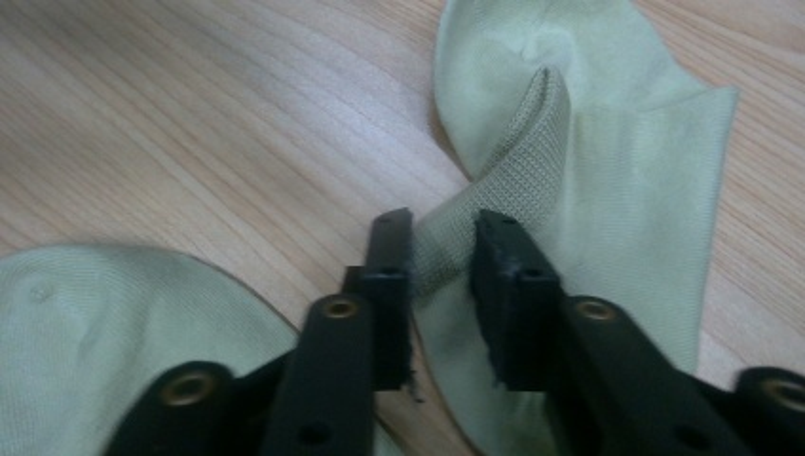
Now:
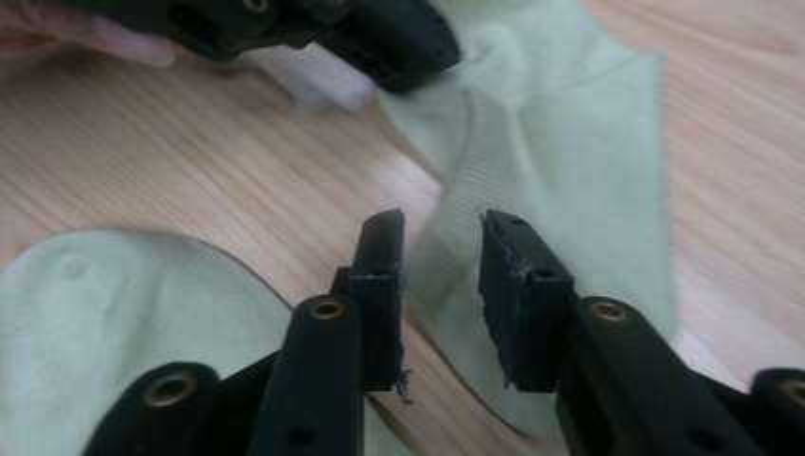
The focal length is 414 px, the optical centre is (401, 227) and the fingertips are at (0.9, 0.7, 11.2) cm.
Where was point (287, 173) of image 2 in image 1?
[291, 178]
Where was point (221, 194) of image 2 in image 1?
[214, 202]
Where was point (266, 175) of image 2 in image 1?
[267, 181]
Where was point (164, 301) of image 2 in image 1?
[152, 329]
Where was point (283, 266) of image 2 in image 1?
[290, 286]
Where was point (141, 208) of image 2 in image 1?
[120, 217]
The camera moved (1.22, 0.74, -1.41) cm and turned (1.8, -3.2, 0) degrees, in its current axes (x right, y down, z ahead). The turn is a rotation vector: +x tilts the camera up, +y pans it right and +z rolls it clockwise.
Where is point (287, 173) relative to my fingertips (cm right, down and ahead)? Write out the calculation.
In image 1: (291, 178)
Lens distortion: small
Corrected for the turn = (291, 178) rotated by (-1.8, 3.2, 0) degrees = (316, 192)
Parallax in x = 316 - 287 = 29 px
Pixels from centre = 316 - 401 = -85 px
Depth = (focal length × move right - pixels from centre × move ahead) / parallax = (414 × 1.22 - (-85) × (-1.41)) / 29 = (505.08 - 119.85) / 29 = 385.23 / 29 = 13.3 cm
Right of the camera = (x - centre x) × depth / focal length = (287 - 401) × 13.3 / 414 = -3.7 cm
Down from the camera = (y - centre y) × depth / focal length = (173 - 227) × 13.3 / 414 = -1.7 cm
From the fingertips = (right, down, depth) - fingertips = (-3.7, -1.7, 13.3) - (0.9, 0.7, 11.2) = (-4.6, -2.4, 2.1) cm
If I closed now, would that point be between the fingertips? no
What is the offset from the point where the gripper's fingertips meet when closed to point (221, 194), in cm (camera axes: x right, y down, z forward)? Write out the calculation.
In image 1: (214, 202)
Lens distortion: small
Corrected for the turn = (214, 202) rotated by (-1.8, 3.2, 0) degrees = (241, 215)
Parallax in y = 215 - 194 = 21 px
Pixels from centre = 215 - 227 = -12 px
Depth = (focal length × move down - pixels from centre × move ahead) / parallax = (414 × 0.74 - (-12) × (-1.41)) / 21 = (306.36 - 16.92) / 21 = 289.44 / 21 = 13.8 cm
Right of the camera = (x - centre x) × depth / focal length = (221 - 401) × 13.8 / 414 = -6.0 cm
Down from the camera = (y - centre y) × depth / focal length = (194 - 227) × 13.8 / 414 = -1.1 cm
From the fingertips = (right, down, depth) - fingertips = (-6.0, -1.1, 13.8) - (0.9, 0.7, 11.2) = (-6.9, -1.8, 2.6) cm
If I closed now, would that point be between the fingertips? no
